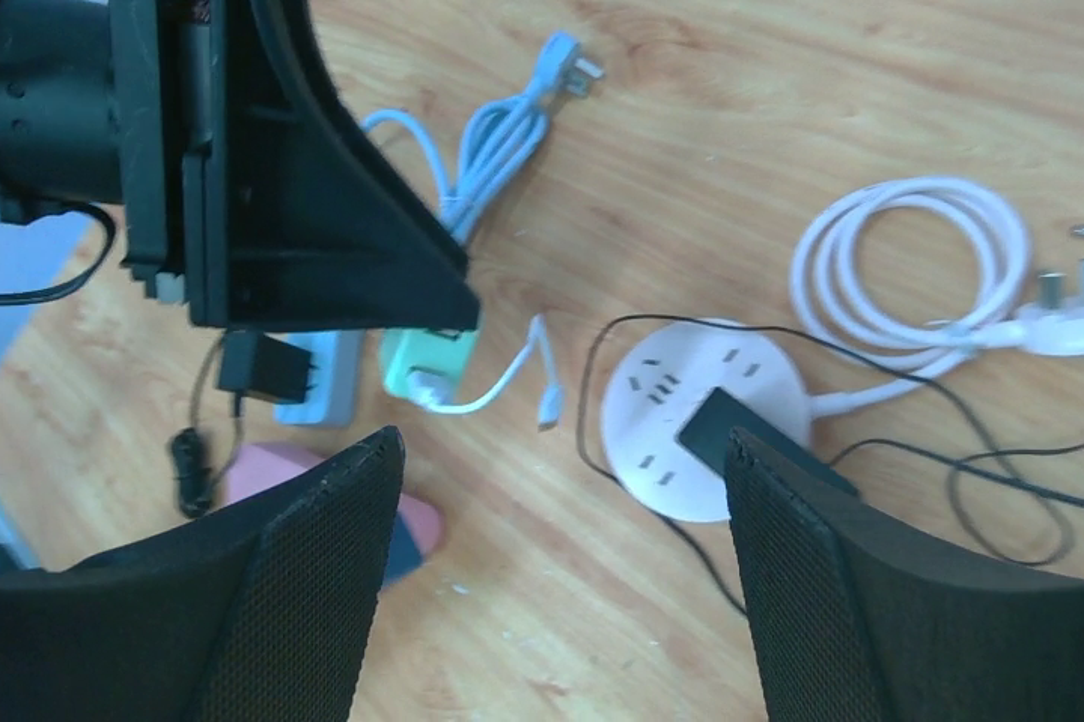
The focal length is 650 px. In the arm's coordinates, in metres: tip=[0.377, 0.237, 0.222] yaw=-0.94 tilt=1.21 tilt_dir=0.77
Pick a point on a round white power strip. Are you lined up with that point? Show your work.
Round white power strip: pixel (694, 357)
Going straight down, the gripper lands at: (705, 509)
Offset right in the image ≈ 0.000 m
Offset up in the image ≈ 0.074 m
Image right, in the arm's axes = (cos(yaw), sin(yaw)) = (cos(-0.94), sin(-0.94)) = (0.590, -0.808)
Image up, in the arm's axes = (-sin(yaw), cos(yaw)) = (0.808, 0.590)
Move = offset right * image right + offset up * image up = 0.000 * (0.590, -0.808) + 0.074 * (0.808, 0.590) = (0.060, 0.044) m
Target = tip + move = (0.377, 0.237) + (0.060, 0.044) = (0.437, 0.281) m
Length of the move = sqrt(0.060^2 + 0.044^2) = 0.074 m
Lined up (within 0.02 m)? 0.074 >= 0.02, so no
